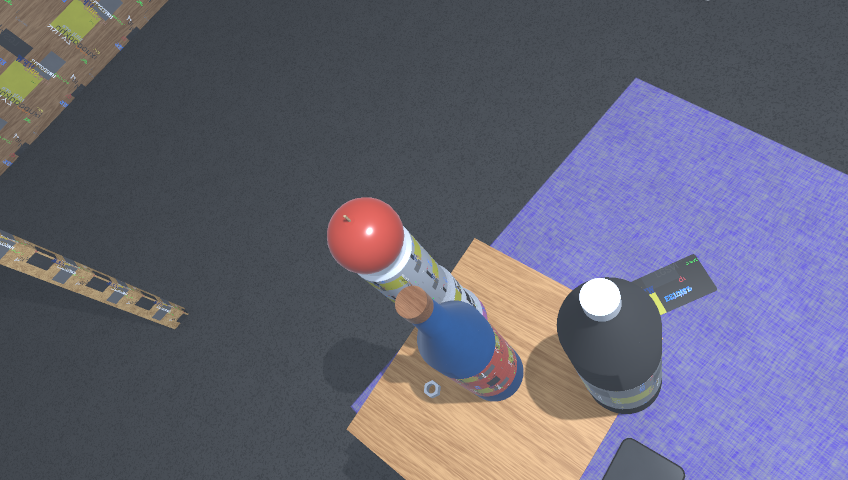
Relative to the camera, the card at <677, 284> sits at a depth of 73.4 cm.
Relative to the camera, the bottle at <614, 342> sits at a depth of 47.3 cm.
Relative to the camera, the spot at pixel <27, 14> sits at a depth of 229.8 cm.
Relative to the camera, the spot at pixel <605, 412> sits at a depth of 70.4 cm.
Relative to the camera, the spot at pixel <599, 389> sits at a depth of 57.7 cm.
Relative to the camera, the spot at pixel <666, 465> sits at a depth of 65.5 cm.
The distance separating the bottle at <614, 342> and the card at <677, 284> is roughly 31.0 cm.
